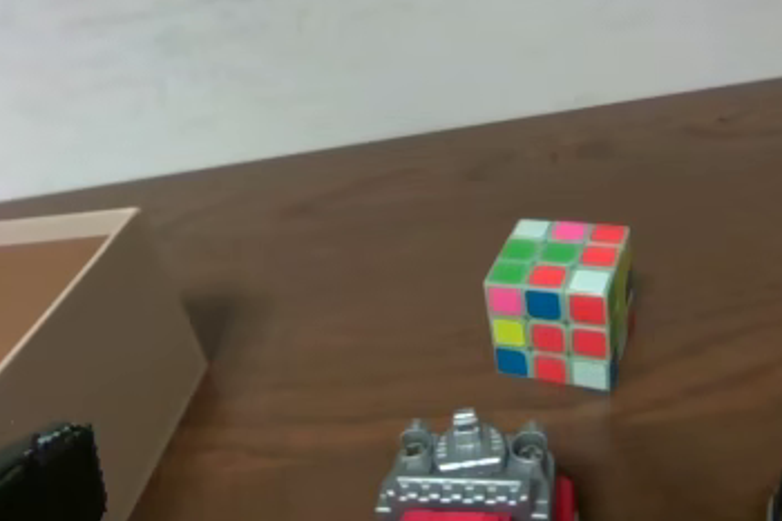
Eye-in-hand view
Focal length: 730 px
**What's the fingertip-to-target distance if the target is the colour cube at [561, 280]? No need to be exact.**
roughly 22cm

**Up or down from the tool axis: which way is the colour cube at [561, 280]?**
down

